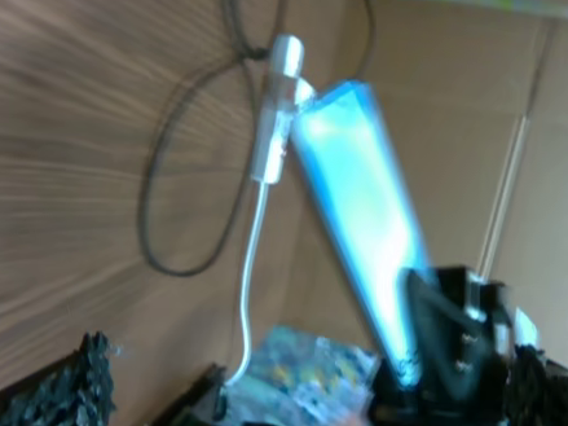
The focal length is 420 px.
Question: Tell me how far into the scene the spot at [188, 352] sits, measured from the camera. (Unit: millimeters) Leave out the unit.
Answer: 529

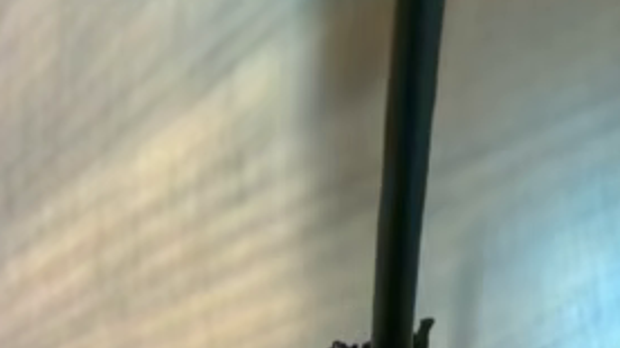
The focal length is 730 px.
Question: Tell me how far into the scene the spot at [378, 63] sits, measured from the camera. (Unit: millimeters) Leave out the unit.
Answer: 126

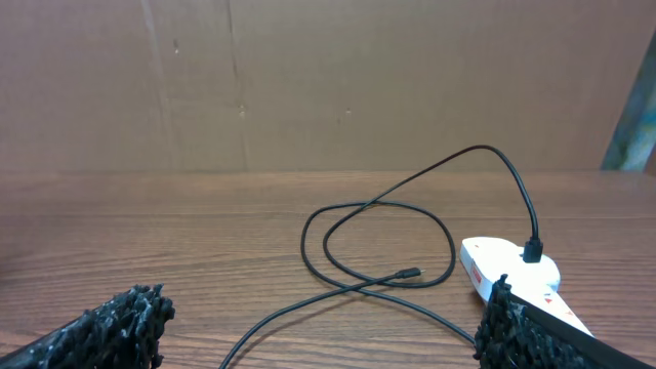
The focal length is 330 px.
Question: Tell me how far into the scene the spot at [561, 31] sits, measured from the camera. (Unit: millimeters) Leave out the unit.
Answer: 522

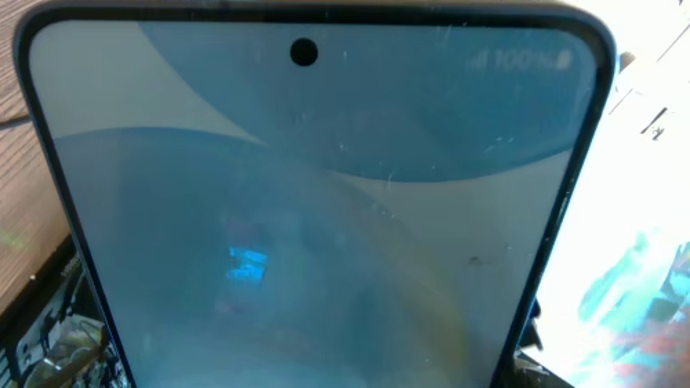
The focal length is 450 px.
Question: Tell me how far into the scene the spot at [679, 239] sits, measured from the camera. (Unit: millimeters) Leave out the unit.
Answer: 1098

